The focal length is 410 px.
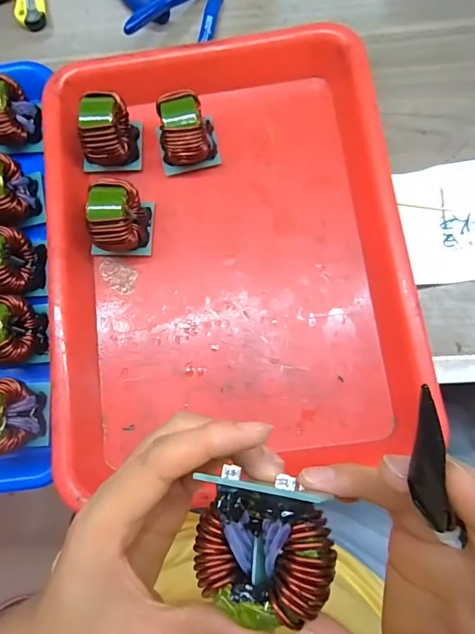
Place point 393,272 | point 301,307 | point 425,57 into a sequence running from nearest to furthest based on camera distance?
point 393,272 → point 301,307 → point 425,57

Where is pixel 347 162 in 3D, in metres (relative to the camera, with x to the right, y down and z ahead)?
(0.086, -0.120, 0.318)

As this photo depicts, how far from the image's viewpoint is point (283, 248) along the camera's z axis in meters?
0.318

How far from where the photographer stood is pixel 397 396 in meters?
0.276

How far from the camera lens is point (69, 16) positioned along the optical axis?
37.9 cm

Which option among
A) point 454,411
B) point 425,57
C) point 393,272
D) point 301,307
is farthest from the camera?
point 454,411

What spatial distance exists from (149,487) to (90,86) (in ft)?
1.044

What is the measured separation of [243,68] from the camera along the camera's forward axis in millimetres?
335

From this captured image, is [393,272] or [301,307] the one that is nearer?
[393,272]

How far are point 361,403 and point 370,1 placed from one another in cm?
35.4

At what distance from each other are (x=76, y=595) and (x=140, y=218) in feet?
0.795

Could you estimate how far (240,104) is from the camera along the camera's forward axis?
0.344 m

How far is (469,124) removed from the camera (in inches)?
13.15

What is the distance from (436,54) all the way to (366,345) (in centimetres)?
26.1

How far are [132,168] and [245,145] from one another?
9.5 centimetres

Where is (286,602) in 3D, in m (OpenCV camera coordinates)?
(0.016, 0.091, 0.130)

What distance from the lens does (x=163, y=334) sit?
1.018 feet

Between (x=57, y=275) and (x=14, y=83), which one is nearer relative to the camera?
(x=57, y=275)

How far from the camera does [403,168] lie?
33.0 centimetres

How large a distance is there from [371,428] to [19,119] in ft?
1.174

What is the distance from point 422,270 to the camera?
1.011 ft

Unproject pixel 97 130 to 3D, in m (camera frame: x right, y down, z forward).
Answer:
(-0.103, -0.138, 0.301)
